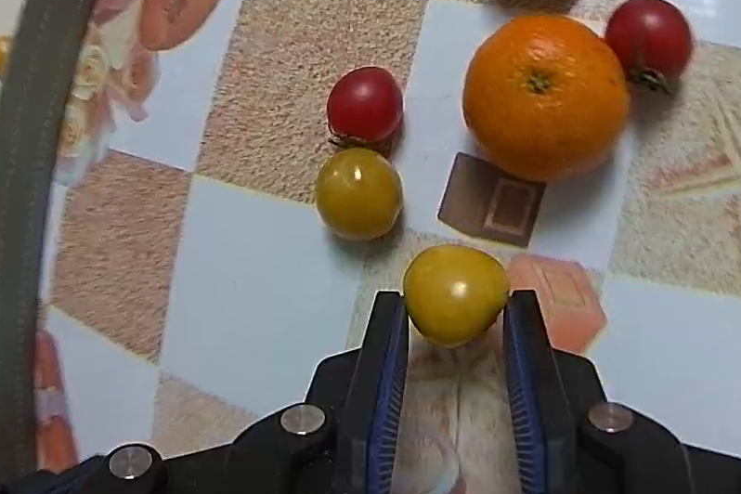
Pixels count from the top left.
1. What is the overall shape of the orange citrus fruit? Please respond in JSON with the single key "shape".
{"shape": "round"}
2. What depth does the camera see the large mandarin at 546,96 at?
0.119 m
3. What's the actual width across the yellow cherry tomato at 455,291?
0.022 m
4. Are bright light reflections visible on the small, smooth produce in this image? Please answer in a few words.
Yes, small bright highlights.
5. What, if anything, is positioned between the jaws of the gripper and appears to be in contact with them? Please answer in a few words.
A yellow cherry tomato.
